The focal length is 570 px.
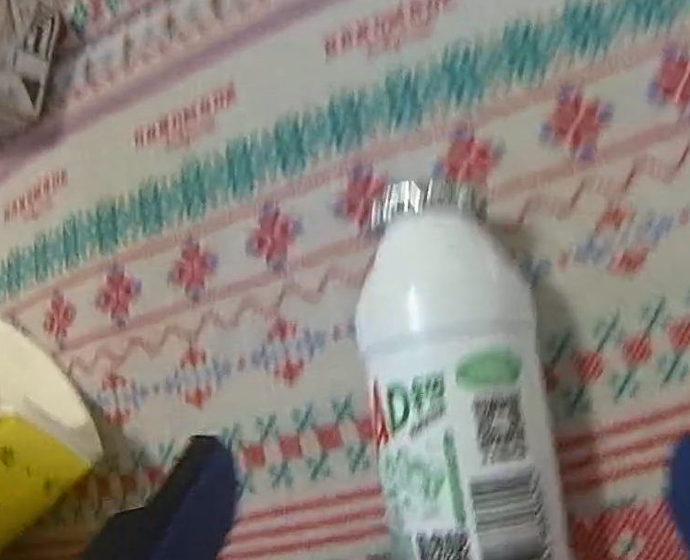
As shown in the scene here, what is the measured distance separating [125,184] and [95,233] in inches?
0.82

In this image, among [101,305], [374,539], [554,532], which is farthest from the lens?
[101,305]

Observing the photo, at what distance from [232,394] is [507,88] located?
0.362 feet

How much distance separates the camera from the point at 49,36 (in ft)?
0.66

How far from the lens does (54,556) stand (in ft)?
0.66

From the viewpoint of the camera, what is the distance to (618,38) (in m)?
0.13

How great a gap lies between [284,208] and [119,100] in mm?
89

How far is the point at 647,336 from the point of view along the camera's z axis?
4.92 inches

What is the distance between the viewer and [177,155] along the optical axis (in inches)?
7.54

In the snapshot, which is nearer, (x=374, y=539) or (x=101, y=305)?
(x=374, y=539)

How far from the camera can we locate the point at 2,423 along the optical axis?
14.8 centimetres

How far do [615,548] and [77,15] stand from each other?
0.25 m

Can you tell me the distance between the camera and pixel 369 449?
0.15m

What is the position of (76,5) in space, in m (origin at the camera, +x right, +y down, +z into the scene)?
(-0.111, -0.105, 0.216)

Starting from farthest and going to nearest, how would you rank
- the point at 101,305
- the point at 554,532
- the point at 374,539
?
the point at 101,305 → the point at 374,539 → the point at 554,532

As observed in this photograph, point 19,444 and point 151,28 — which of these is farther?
point 151,28

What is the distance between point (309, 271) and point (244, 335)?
27 mm

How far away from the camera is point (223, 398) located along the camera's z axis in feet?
0.57

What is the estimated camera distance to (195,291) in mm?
182

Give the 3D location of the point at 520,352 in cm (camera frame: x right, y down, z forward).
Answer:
(3.3, 1.4, 11.4)

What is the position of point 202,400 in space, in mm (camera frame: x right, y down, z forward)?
(-42, 35, 177)

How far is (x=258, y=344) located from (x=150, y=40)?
120mm
